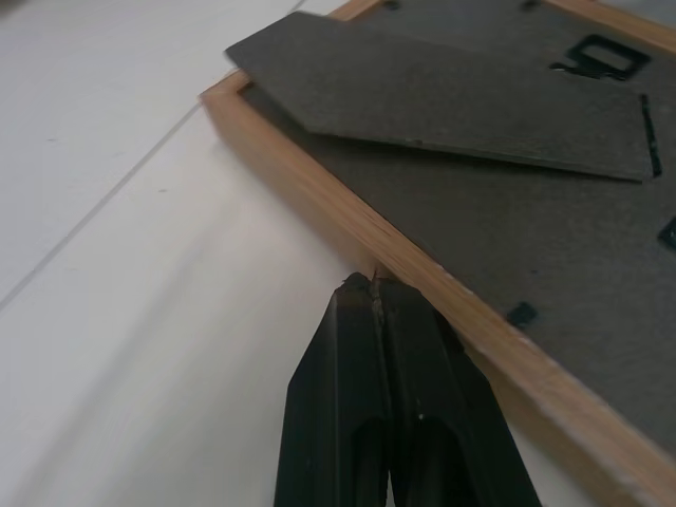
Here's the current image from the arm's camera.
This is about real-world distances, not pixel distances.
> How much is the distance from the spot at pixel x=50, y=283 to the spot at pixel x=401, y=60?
Straight line: 14.0 centimeters.
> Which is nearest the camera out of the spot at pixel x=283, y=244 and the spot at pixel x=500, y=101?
The spot at pixel x=500, y=101.
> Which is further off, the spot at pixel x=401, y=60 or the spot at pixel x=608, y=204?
Probably the spot at pixel x=401, y=60.
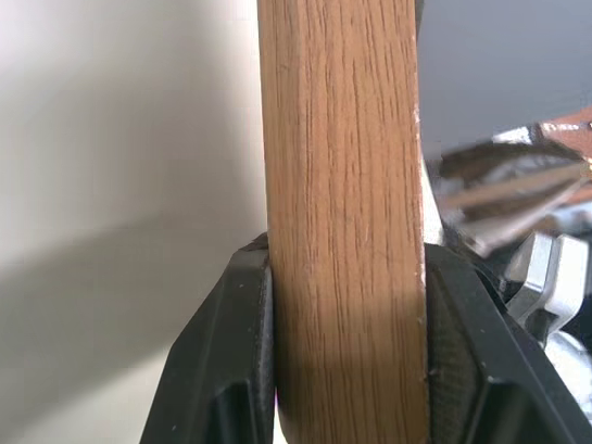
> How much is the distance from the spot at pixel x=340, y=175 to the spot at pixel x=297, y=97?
Straight line: 1.5 centimeters.
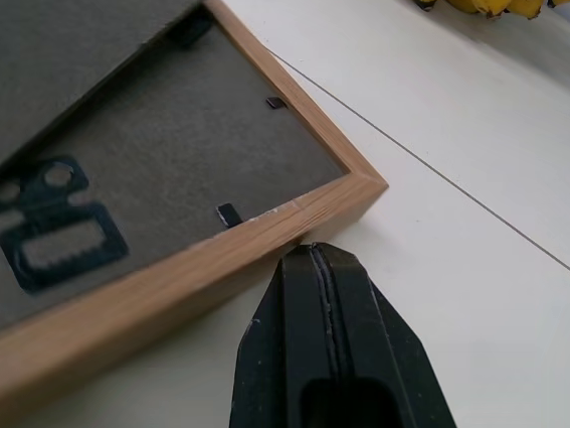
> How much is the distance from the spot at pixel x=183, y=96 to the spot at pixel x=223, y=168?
Straight line: 2.8 centimeters.
